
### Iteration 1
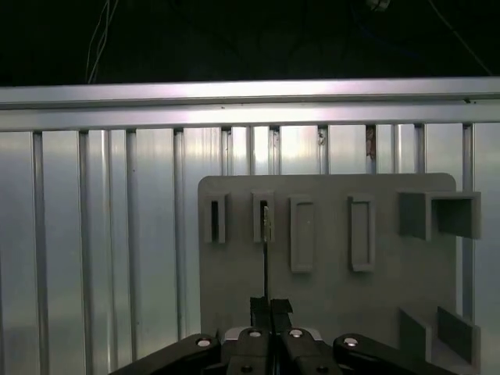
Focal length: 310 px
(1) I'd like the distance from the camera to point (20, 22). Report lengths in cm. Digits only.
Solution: 109.5
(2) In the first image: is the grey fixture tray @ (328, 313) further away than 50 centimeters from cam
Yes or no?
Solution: no
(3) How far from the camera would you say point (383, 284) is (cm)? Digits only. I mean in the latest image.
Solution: 24.7

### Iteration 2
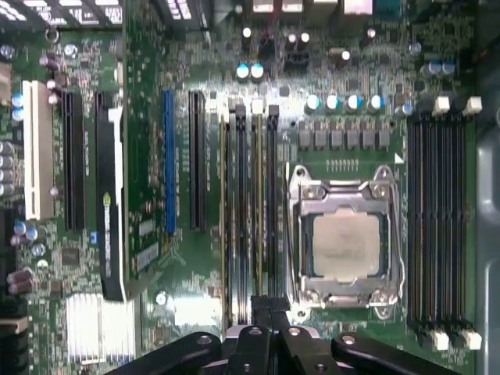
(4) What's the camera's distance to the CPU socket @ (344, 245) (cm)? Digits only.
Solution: 19.9
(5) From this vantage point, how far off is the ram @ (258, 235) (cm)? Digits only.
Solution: 20.4
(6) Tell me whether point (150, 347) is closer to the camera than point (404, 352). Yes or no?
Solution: no
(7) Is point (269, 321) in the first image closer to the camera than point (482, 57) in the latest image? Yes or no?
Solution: yes
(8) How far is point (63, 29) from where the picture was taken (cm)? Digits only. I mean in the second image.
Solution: 20.2
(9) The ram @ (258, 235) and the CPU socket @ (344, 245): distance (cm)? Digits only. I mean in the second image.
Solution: 5.6
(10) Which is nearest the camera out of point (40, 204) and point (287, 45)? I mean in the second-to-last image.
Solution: point (40, 204)
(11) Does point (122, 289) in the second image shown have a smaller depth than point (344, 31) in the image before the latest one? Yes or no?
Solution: yes
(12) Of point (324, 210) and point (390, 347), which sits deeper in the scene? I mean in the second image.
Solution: point (324, 210)
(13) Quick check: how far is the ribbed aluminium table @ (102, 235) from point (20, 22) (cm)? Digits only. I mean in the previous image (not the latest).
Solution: 126.0
